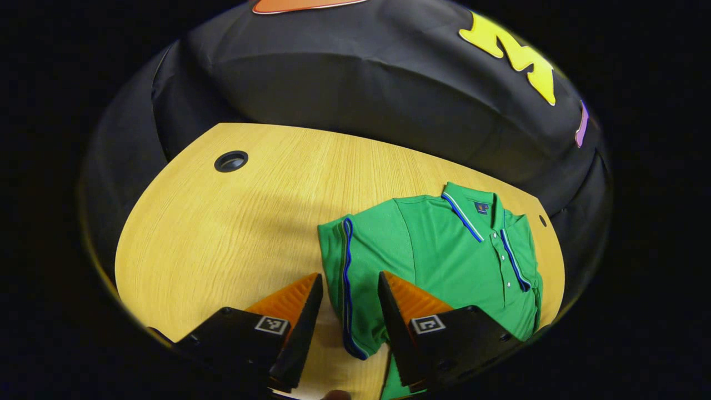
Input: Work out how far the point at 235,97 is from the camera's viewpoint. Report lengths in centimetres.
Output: I'd say 24.0 cm.
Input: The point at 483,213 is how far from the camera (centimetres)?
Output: Close to 24.5 cm.
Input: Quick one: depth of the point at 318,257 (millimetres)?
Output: About 160 mm from the camera.
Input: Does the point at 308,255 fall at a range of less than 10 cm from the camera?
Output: no
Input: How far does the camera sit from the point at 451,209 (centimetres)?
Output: I'd estimate 23.5 cm.
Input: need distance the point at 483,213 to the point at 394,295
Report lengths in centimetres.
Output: Best guess: 24.7 cm.
